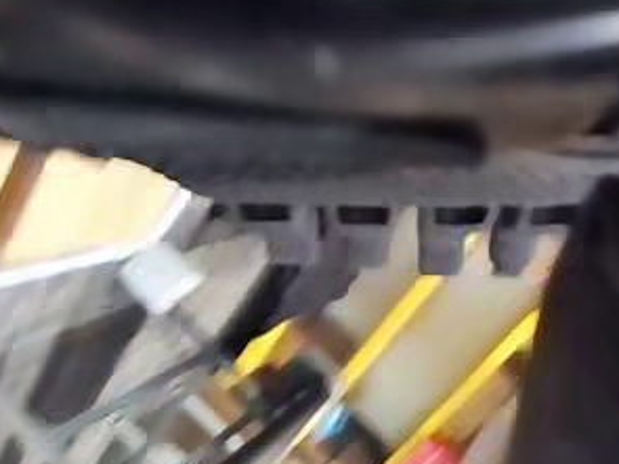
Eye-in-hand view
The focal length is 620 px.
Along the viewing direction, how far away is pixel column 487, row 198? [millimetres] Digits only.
80

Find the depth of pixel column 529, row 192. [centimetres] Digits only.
7.3

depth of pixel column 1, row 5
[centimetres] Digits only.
5.5

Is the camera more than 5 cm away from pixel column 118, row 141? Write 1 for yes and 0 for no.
1

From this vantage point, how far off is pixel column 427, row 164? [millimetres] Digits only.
66

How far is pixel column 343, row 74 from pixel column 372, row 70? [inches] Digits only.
0.1

